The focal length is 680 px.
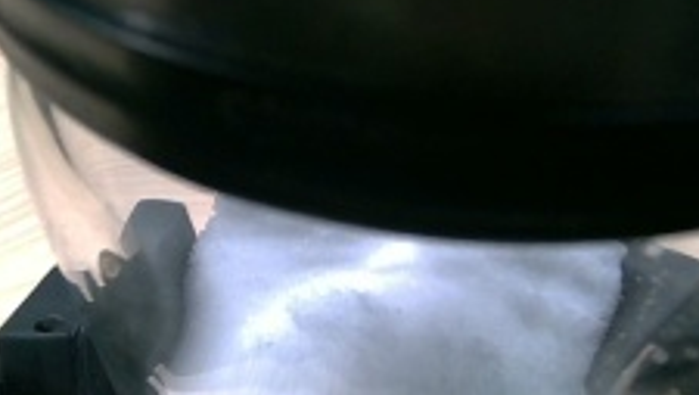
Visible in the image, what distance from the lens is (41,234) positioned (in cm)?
28.0

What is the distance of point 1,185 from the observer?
299 mm

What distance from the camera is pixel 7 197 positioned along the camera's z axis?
0.295 metres

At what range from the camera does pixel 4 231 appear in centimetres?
28.1

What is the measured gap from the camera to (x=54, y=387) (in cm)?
7.3
